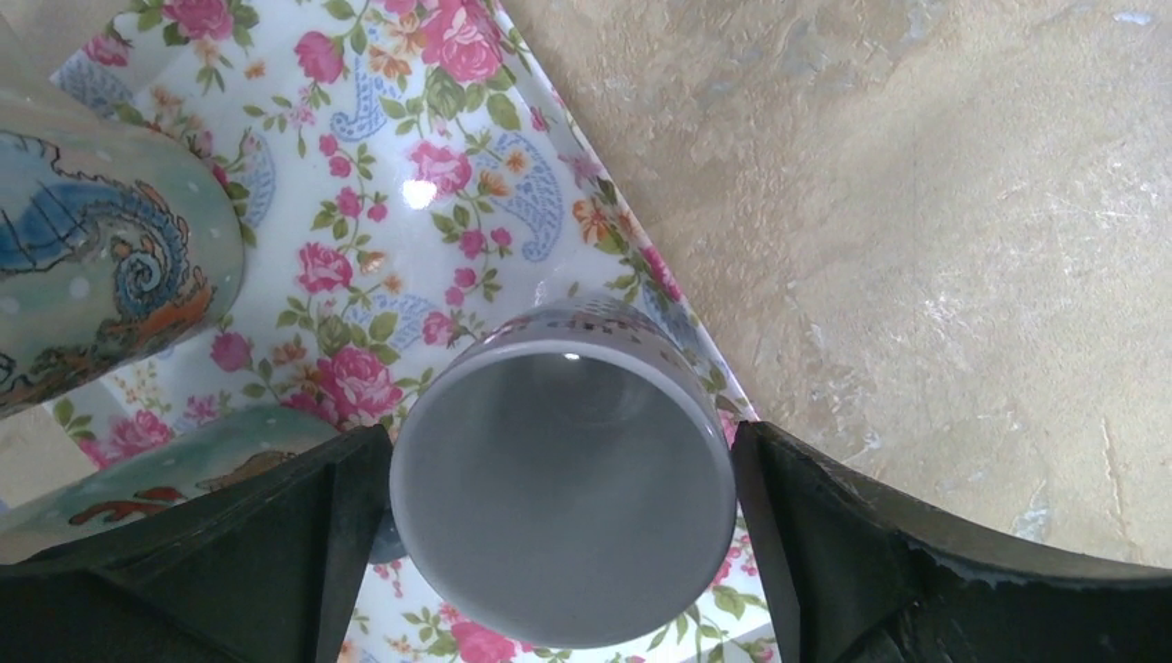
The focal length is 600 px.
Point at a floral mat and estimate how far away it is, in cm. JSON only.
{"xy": [402, 181], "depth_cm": 19.0}
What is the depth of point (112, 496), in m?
0.145
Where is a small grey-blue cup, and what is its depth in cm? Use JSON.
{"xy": [563, 489], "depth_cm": 16.6}
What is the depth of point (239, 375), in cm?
21.4
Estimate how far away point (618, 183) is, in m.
0.188
